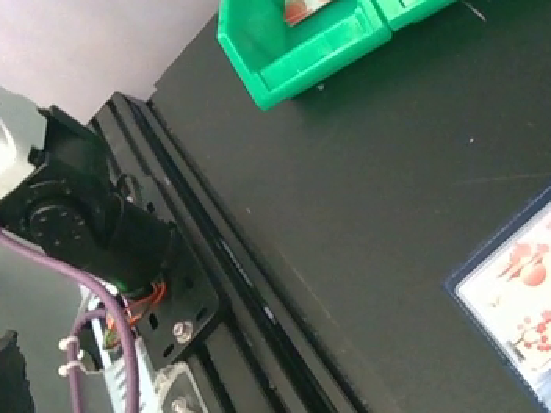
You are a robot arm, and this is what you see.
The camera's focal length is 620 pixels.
Operator: Let me know the depth of the point at (484, 326). I need it in cm.
Robot: 30.0 centimetres
Operator: I want to know how far the point at (446, 312) is from the camera. I need it in cm.
Robot: 32.7 centimetres
Operator: What's the z-distance of the point at (166, 35) from the camera (cm)?
Robot: 73.8 centimetres
